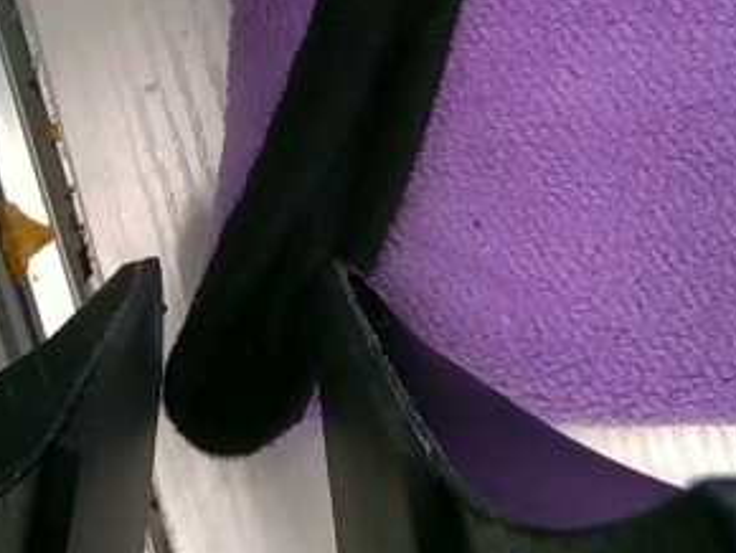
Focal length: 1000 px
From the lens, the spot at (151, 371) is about five inches away.
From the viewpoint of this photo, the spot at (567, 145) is six inches away.
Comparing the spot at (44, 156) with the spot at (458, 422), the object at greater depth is the spot at (44, 156).
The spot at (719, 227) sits six inches from the camera.
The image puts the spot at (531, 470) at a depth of three inches.
